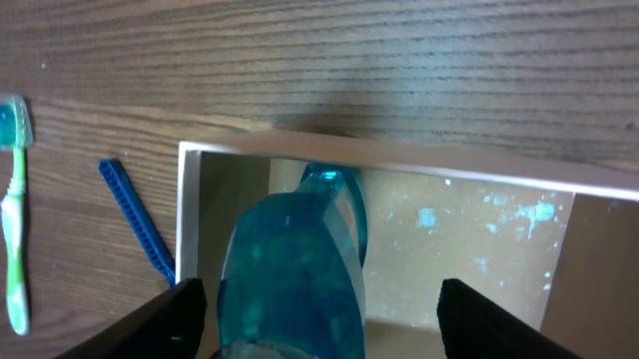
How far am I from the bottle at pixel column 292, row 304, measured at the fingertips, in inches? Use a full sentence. From the fingertips, the distance to the bottle at pixel column 292, row 304 comes to 1.0 in.
